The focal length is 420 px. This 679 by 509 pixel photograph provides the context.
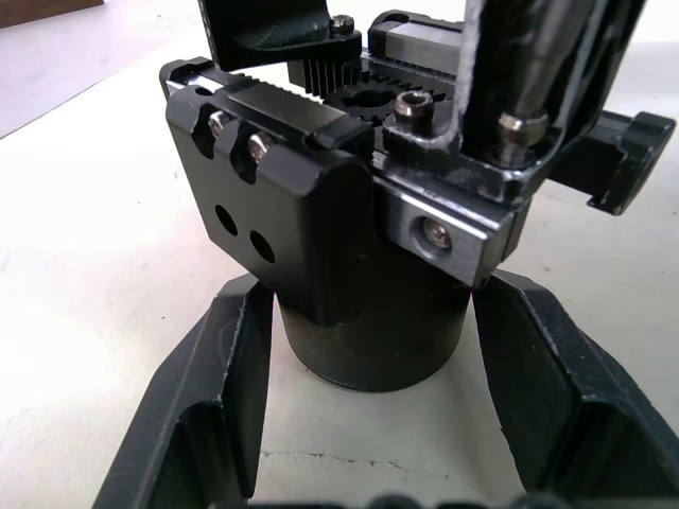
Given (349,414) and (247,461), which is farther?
(349,414)

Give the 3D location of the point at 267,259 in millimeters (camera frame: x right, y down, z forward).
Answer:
(-11, 1, 66)

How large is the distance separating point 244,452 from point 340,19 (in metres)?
0.083

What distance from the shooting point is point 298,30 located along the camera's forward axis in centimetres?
8.3

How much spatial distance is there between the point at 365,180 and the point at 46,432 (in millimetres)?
100

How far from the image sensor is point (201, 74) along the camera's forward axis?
78mm

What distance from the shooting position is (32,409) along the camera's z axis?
0.344 ft

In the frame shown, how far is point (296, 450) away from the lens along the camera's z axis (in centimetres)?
9.5

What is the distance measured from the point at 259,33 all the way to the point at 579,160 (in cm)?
6.3

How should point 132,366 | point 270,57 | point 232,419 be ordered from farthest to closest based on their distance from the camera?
point 132,366, point 270,57, point 232,419

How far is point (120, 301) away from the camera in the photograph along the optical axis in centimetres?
12.9

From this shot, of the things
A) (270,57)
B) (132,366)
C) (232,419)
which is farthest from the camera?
(132,366)

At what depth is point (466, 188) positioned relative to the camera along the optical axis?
0.200ft

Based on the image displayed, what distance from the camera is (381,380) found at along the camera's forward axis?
98 mm

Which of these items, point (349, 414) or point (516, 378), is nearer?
point (516, 378)

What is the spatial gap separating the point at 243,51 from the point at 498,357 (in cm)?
7.7

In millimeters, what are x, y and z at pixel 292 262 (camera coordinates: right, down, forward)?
(-7, 2, 65)

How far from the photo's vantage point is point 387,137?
66 millimetres

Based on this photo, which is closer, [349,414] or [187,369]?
[187,369]

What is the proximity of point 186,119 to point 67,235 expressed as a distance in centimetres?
11.6

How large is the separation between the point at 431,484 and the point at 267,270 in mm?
59

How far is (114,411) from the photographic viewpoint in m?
0.103

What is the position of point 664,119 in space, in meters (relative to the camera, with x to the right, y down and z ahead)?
(0.052, -0.021, 0.066)
